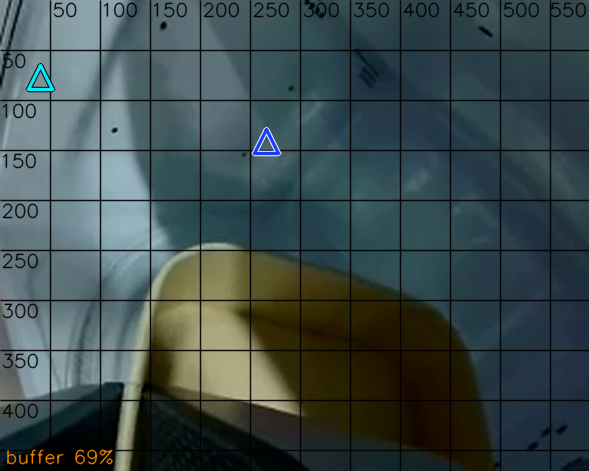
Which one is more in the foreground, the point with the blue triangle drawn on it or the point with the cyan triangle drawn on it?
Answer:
the point with the cyan triangle drawn on it
